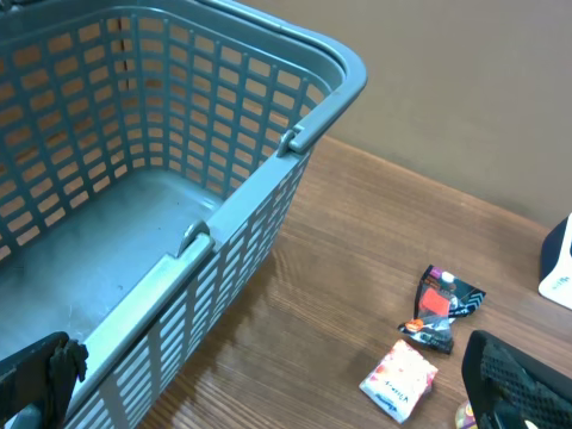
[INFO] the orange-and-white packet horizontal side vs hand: right
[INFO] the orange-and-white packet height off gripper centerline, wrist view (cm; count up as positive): -26.5
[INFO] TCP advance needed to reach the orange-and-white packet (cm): 21.4
